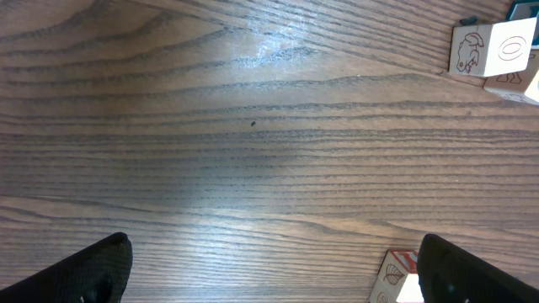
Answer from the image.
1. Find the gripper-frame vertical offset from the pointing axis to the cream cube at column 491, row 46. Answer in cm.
5.8 up
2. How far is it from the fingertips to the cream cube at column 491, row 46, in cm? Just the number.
17.6
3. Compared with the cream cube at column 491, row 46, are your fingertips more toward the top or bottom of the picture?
bottom
